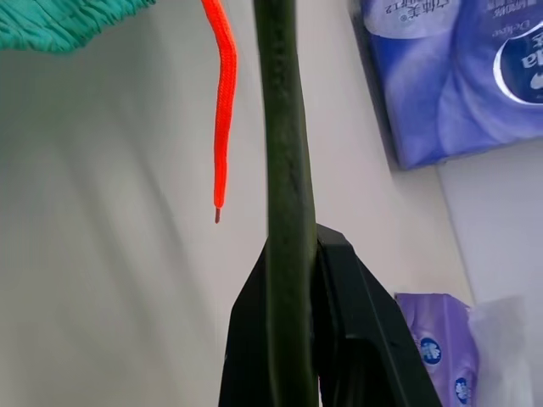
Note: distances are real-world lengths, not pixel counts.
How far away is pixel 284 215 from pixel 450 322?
1.148ft

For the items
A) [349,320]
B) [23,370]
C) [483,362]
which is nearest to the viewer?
[349,320]

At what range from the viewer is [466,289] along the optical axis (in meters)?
0.543

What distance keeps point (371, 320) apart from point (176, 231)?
166 millimetres

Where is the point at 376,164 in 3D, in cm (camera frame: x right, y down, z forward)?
(13.4, -4.8, 41.3)

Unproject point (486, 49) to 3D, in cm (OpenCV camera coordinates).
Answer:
(24.5, -17.3, 37.0)

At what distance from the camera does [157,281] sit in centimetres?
19.3

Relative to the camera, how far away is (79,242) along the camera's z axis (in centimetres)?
16.8

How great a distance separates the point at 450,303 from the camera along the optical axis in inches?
13.59

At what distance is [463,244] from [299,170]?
0.592 meters

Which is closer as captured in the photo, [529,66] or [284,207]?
[284,207]

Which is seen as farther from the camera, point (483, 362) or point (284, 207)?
point (483, 362)

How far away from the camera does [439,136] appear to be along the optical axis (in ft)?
1.276

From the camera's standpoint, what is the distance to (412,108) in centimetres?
39.7

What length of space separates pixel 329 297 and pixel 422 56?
1.360 ft

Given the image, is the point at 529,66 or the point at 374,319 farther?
the point at 529,66

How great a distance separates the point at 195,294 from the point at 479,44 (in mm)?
403

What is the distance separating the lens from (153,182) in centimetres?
20.3

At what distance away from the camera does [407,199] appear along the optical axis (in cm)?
45.4

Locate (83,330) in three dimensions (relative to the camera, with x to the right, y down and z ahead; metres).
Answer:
(-0.090, 0.062, 0.162)

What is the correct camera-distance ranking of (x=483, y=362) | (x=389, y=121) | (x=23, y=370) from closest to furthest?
(x=23, y=370)
(x=483, y=362)
(x=389, y=121)

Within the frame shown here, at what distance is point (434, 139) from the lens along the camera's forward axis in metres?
0.390

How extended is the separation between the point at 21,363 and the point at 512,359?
38.5cm
